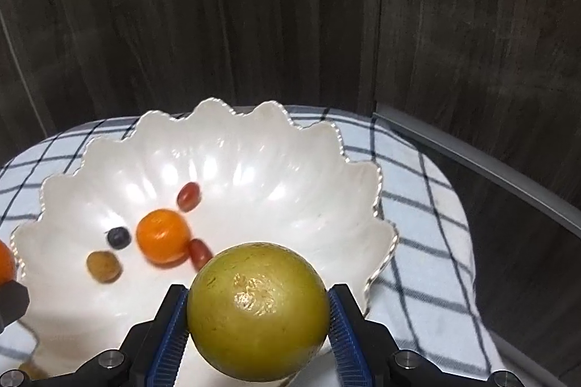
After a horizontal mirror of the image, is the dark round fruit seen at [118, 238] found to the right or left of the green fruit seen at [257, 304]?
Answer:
Right.
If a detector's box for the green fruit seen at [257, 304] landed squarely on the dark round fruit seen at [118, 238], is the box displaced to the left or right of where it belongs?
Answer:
Left.
